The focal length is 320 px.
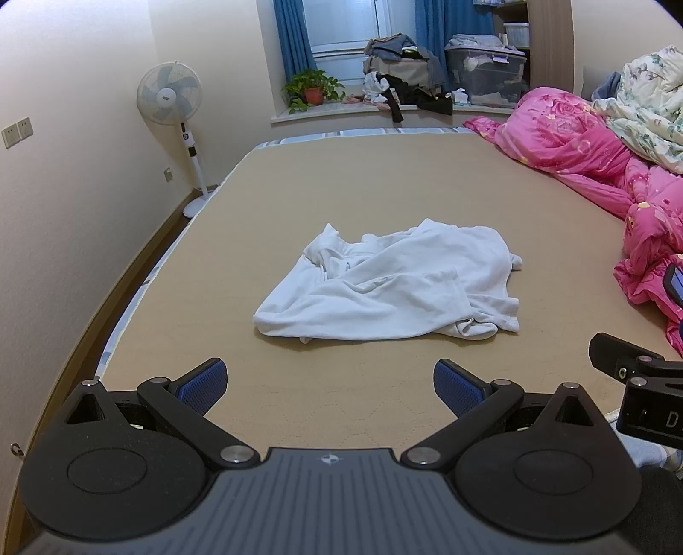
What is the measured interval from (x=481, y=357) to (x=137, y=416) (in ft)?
1.625

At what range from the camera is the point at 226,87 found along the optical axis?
179.7cm

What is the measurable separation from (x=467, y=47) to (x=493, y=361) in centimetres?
222.9

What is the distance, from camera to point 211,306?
24.94 inches

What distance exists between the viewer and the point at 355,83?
217.7cm

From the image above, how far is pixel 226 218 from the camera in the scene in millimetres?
948

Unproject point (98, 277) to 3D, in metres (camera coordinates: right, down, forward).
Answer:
(-1.281, -0.060, 1.397)

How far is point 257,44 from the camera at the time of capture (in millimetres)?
1626

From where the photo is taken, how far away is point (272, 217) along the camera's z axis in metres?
0.904

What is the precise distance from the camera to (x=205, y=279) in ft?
2.328

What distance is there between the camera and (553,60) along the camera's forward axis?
4.566ft

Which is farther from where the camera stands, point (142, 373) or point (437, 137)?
point (437, 137)

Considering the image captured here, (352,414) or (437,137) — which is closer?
(352,414)

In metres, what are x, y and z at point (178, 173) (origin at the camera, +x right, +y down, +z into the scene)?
(-1.157, -0.859, 2.075)

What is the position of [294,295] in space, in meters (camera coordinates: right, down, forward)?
(-0.073, 0.013, 0.604)

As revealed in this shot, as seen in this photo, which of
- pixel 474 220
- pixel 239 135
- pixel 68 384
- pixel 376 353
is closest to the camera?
pixel 376 353

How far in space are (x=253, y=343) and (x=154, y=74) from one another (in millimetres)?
1922

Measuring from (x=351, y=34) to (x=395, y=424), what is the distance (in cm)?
289.9

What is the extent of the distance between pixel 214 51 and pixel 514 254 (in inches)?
86.38

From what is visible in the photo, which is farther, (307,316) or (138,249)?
(138,249)

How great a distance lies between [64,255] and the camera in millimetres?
1142

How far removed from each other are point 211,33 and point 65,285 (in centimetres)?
182.8

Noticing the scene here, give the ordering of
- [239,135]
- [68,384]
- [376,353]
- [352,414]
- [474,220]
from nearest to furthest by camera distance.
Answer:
[352,414], [376,353], [474,220], [68,384], [239,135]
